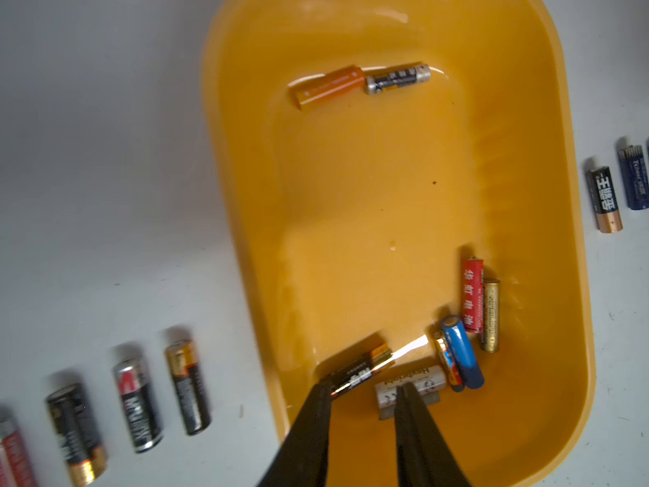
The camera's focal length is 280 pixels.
[INFO] left or right from the gripper to the black-and-gold battery seen at [67, 402]: left
[INFO] TCP lateral offset to the red battery seen at [472, 264]: 73 mm to the right
[INFO] finger alignment to the orange battery seen at [343, 80]: 13 mm to the left / 91 mm up
[INFO] fingertips to the orange battery seen at [343, 80] along approach axis: 125 mm
[INFO] TCP lateral offset to the black battery seen at [133, 383]: 127 mm to the left
[INFO] Own-frame vertical end effector shift toward the black-and-gold battery seen at [67, 402]: down
[INFO] tool tip to the black-and-gold battery seen at [67, 402] along axis: 32 mm
